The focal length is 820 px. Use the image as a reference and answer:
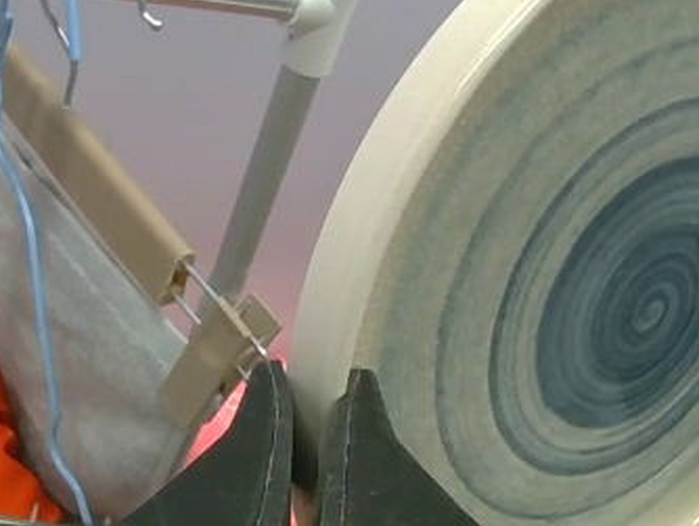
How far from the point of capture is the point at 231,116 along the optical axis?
2.148 feet

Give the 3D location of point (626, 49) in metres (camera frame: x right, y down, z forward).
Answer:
(0.050, -0.038, 0.148)

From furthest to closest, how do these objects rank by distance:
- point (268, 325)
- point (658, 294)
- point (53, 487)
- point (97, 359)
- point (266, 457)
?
point (53, 487)
point (97, 359)
point (268, 325)
point (658, 294)
point (266, 457)

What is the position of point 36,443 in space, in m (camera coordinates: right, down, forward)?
(-0.154, 0.089, 0.402)

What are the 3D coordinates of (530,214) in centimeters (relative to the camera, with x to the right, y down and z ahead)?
(3.4, -0.9, 15.5)

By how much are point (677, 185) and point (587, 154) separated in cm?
3.1

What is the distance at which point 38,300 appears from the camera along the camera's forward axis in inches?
13.83

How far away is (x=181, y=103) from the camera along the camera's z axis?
62.8cm

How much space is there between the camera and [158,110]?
62.5 centimetres

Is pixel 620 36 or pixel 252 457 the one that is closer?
pixel 252 457

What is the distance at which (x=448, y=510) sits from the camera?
0.084 meters

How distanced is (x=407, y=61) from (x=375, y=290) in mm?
575

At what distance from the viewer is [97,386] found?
357mm

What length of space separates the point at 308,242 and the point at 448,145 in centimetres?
65.7

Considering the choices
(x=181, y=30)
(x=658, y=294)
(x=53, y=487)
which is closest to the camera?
(x=658, y=294)

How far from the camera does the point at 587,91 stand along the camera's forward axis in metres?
0.147

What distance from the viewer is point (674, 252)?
18.3 cm

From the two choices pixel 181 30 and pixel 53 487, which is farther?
pixel 181 30

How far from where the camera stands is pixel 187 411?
0.316 meters

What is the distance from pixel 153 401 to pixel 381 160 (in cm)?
23.8

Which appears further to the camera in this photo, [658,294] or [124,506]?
[124,506]

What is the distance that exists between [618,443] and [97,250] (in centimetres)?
23.0

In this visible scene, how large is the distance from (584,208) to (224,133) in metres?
0.530
